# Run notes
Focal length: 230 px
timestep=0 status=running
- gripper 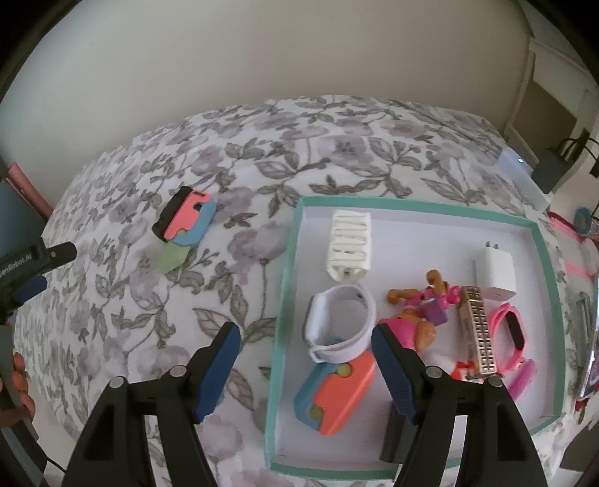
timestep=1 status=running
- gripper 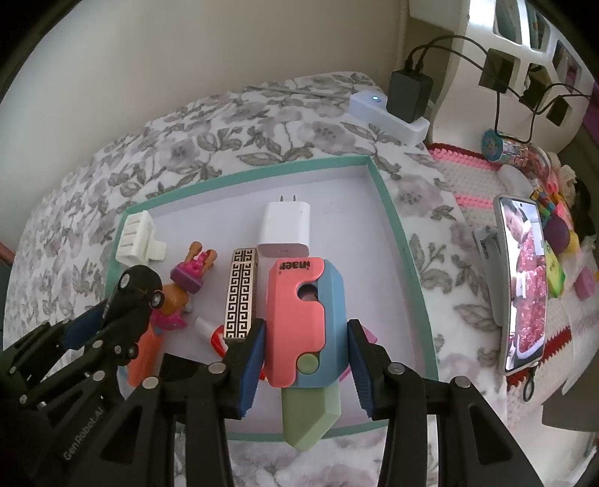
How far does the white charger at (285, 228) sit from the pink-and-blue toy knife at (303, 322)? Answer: roughly 9.4 cm
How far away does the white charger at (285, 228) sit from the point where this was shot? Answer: Somewhere near 18.4 cm.
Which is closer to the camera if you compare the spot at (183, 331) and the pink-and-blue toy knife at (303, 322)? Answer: The pink-and-blue toy knife at (303, 322) is the nearer one.
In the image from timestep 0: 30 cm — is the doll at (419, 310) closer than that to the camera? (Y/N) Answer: Y
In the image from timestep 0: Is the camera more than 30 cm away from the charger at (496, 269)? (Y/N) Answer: N
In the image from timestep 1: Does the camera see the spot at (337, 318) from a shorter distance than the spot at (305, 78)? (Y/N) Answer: Y
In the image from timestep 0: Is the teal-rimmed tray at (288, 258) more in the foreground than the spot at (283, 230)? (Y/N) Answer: Y
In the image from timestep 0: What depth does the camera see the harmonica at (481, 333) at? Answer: Depth: 13.6 cm.
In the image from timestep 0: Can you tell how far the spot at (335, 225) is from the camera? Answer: Roughly 17.1 cm.
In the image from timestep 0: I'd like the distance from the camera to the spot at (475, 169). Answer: About 24.9 cm.
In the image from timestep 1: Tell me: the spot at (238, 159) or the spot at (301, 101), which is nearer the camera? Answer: The spot at (238, 159), it seems.
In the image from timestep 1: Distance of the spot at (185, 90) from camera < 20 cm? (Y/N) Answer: N
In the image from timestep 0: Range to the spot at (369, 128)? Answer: Roughly 30.5 cm from the viewpoint.
